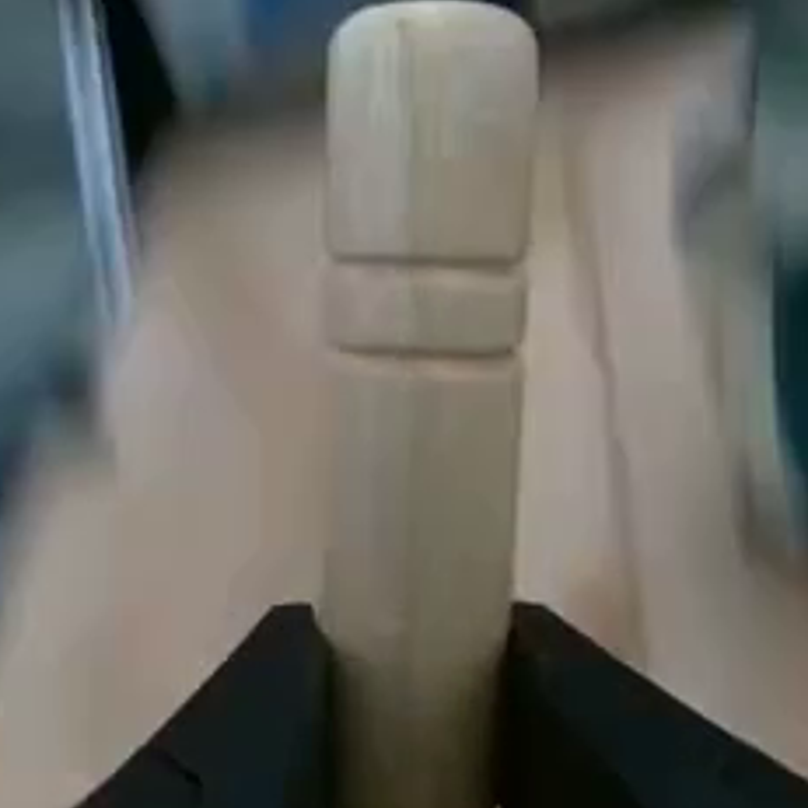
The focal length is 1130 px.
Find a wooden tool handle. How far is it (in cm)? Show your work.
Location: (435, 61)
Edges: (331, 538), (513, 542)
Span in the image = √((513 − 331)² + (542 − 538)²) = 182 px
Real span ≈ 1.5 cm
Depth = focal length × real span ÷ span in the image = 1130 × 1.5 ÷ 182 = 9.3 cm
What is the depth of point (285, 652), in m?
0.090
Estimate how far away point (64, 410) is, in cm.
48.9
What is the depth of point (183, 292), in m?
0.535
